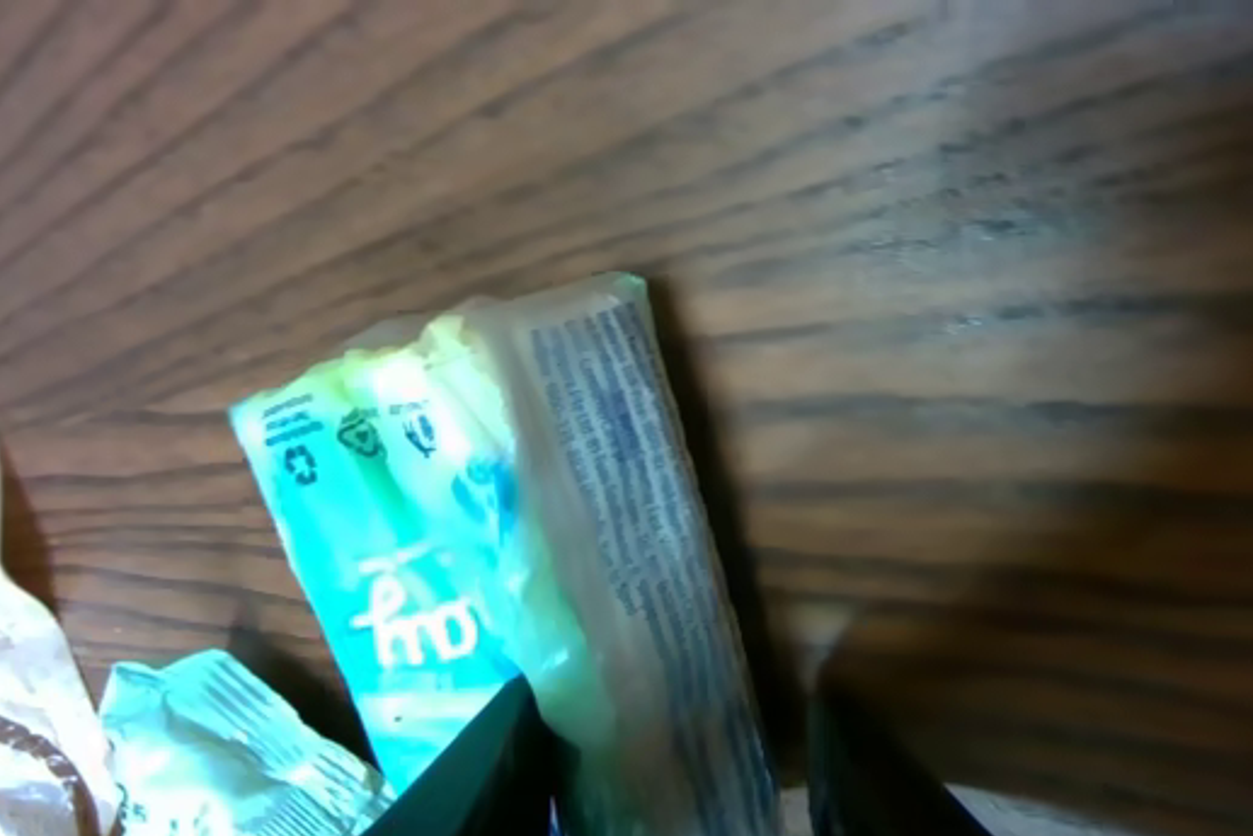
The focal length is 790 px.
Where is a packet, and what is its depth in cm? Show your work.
Location: (248, 796)
Endpoints: (118, 763), (356, 757)
Size in pixels = √((356 - 118)² + (763 - 757)²) = 238 px
Actual size ≈ 4.2 cm
Distance = focal length × actual size / size in pixels = 790 × 4.2 / 238 = 13.9 cm
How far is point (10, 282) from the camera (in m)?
0.153
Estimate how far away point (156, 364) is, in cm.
13.9
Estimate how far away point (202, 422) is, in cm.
13.8
